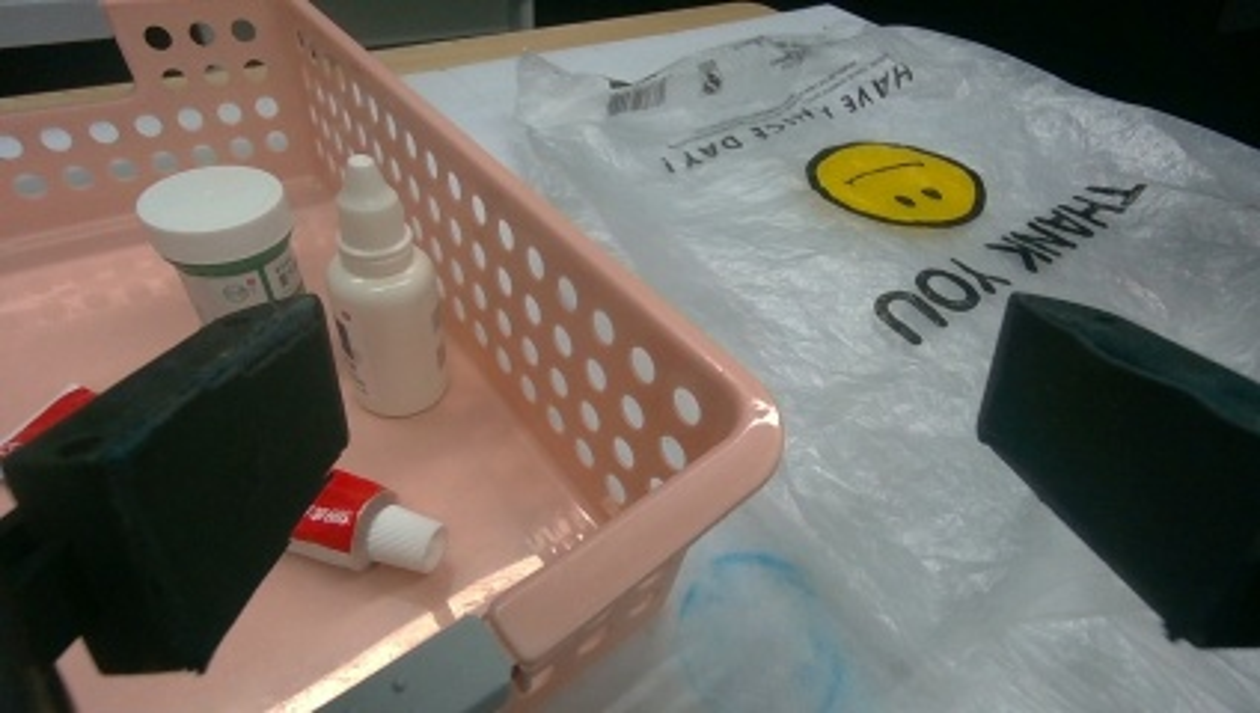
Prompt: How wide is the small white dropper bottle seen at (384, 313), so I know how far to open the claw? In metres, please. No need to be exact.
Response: Somewhere near 0.03 m.

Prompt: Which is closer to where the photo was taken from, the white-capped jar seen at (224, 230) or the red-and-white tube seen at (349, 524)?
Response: The red-and-white tube is in front.

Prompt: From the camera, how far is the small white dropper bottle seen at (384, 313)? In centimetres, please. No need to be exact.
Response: The small white dropper bottle seen at (384, 313) sits about 18 cm away.

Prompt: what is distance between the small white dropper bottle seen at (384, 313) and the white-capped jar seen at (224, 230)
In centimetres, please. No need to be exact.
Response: Looks like 6 cm.

